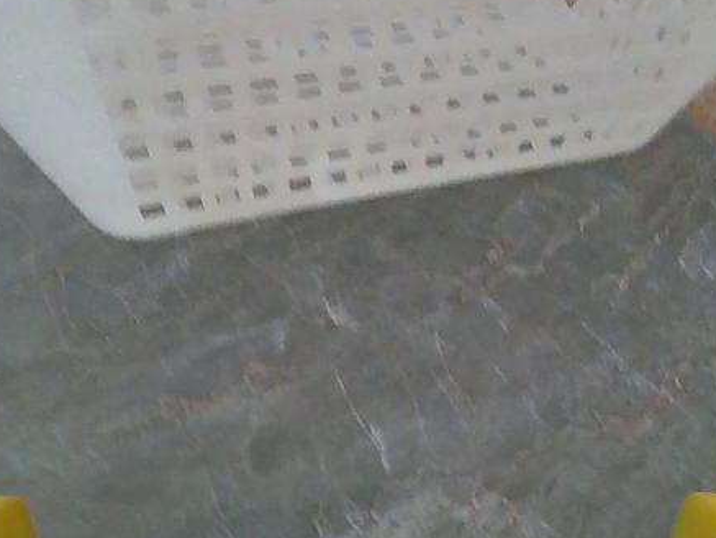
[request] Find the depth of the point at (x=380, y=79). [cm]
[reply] 15 cm.
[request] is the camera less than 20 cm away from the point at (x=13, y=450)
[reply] Yep.
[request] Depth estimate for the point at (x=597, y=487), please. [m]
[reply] 0.15 m.
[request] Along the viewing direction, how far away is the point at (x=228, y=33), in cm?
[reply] 12 cm.
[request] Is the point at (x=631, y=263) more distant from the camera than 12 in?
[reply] Nope.
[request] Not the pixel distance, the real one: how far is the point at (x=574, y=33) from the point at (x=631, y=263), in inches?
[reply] 3 in.
